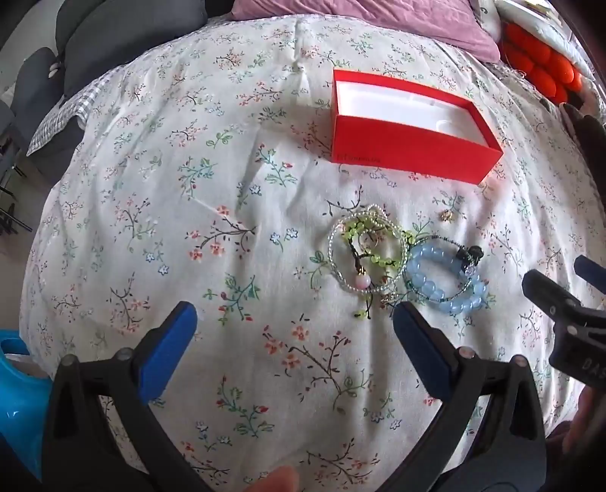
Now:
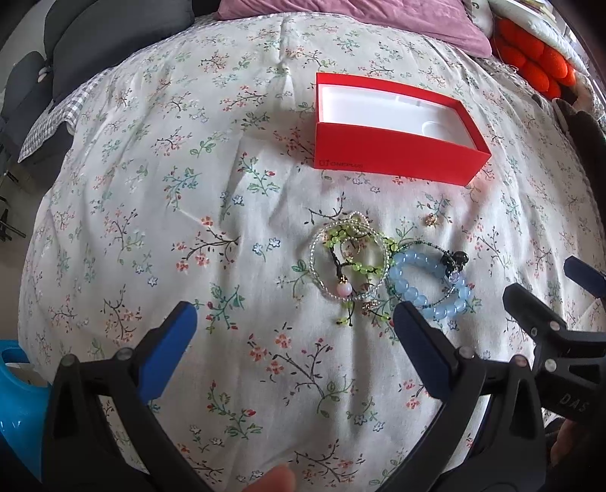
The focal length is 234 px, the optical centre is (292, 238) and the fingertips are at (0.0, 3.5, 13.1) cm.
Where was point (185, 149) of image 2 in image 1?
[201, 140]
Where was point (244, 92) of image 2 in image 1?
[260, 88]
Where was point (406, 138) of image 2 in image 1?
[422, 134]
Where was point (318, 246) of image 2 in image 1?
[336, 237]
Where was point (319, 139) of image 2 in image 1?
[338, 132]
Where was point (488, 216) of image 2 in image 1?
[501, 214]
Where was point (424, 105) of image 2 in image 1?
[437, 104]
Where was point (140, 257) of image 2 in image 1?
[151, 246]
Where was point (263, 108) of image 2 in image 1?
[279, 103]
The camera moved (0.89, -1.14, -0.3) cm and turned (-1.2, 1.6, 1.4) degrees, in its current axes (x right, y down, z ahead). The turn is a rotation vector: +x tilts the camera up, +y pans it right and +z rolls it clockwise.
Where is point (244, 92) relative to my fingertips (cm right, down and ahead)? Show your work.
Match in image 1: (260, 88)
Lens distortion: too large to triangulate
Estimated depth ≈ 25.8 cm
Right of the camera ≈ -6.3 cm
Down from the camera ≈ -19.1 cm
Offset = (right, down, depth) − fingertips = (-6.3, -19.1, 25.8) − (0.0, 3.5, 13.1) = (-6.3, -22.6, 12.7) cm
Is that point where the fingertips would close? no
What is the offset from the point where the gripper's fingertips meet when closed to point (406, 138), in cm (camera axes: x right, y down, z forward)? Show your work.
Match in image 1: (422, 134)
Lens distortion: too large to triangulate
Estimated depth ≈ 16.5 cm
Right of the camera ≈ 9.4 cm
Down from the camera ≈ -8.3 cm
Offset = (right, down, depth) − fingertips = (9.4, -8.3, 16.5) − (0.0, 3.5, 13.1) = (9.4, -11.8, 3.4) cm
Is that point where the fingertips would close? no
